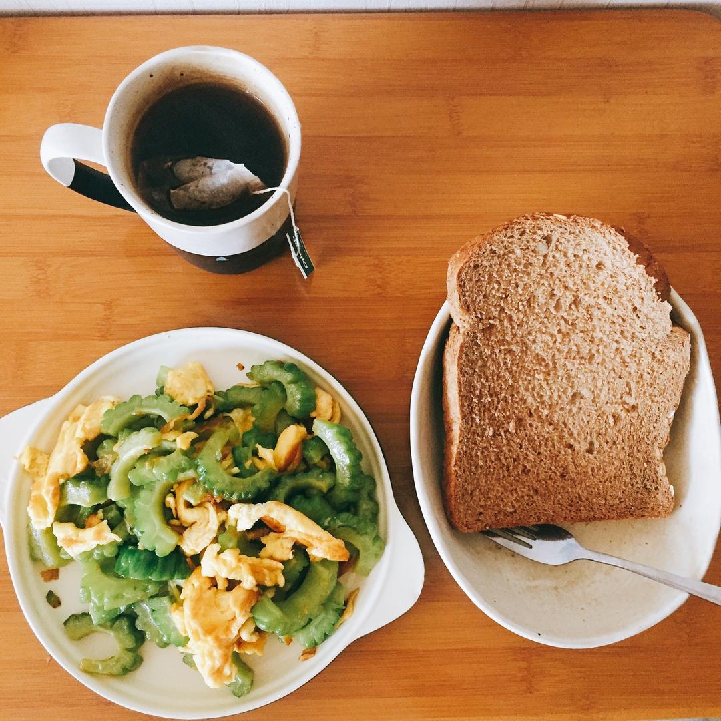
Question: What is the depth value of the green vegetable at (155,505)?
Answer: About 433 mm.

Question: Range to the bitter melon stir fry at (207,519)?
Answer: About 434 mm.

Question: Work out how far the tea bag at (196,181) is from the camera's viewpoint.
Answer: About 416 mm.

